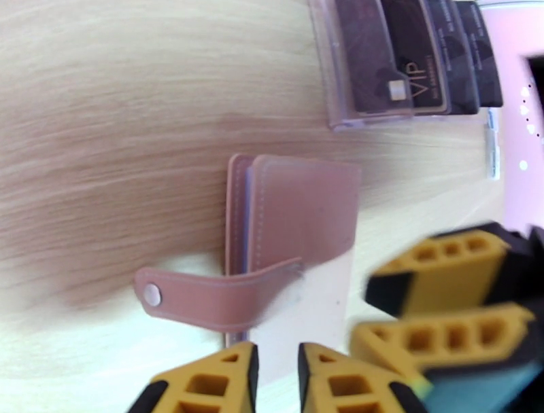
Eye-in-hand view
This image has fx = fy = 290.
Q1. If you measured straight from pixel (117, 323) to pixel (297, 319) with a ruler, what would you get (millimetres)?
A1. The distance is about 87 millimetres.

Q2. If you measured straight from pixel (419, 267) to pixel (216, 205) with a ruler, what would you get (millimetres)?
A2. The distance is about 90 millimetres.

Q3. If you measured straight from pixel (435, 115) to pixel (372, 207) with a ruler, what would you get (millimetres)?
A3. The distance is about 77 millimetres.

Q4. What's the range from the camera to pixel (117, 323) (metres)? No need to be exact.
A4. Close to 0.11 metres.

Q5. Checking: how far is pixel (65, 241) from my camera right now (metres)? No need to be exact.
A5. Approximately 0.09 metres.

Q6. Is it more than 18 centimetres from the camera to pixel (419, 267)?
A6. No.

